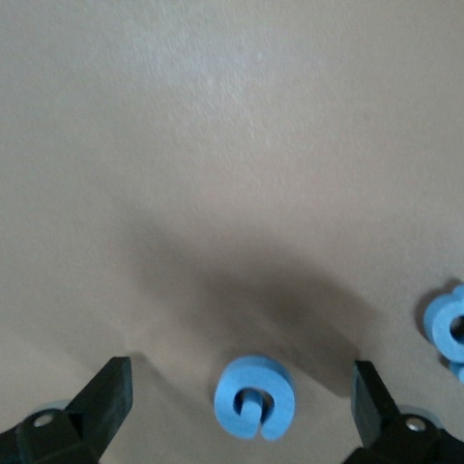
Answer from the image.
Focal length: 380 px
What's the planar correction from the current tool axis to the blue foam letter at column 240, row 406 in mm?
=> 0 mm left and 5 mm down
